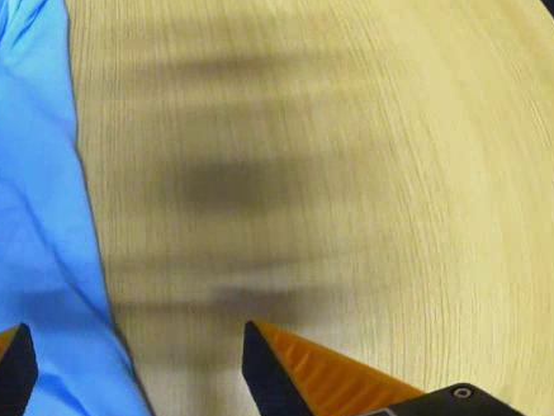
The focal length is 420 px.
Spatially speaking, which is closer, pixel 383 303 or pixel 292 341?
pixel 292 341

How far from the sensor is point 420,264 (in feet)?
0.746

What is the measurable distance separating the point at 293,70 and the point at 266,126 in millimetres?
49

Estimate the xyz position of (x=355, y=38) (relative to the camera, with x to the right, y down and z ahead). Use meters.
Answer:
(0.064, -0.128, 0.261)

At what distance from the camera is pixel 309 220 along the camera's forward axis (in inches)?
8.80

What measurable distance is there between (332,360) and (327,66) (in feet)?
0.658

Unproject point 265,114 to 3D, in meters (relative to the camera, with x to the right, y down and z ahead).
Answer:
(-0.005, -0.061, 0.235)

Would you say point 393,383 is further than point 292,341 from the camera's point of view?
No

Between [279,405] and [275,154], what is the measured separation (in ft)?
0.505

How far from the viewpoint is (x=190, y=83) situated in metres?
0.234

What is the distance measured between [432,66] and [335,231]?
15.6 cm

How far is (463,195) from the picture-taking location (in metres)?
0.243

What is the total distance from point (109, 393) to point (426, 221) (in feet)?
0.667

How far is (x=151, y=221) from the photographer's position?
0.689 feet

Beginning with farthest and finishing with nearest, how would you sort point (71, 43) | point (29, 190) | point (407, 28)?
point (407, 28)
point (71, 43)
point (29, 190)

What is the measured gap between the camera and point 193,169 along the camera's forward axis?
0.723 feet

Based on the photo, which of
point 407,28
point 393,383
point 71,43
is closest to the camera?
point 393,383

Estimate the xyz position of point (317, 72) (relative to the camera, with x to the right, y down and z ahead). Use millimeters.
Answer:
(31, -95, 249)

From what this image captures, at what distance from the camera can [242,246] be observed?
215 mm

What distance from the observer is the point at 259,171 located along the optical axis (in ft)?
0.741

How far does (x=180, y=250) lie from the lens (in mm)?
209

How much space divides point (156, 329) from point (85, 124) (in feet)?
0.463

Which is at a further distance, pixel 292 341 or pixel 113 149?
pixel 113 149
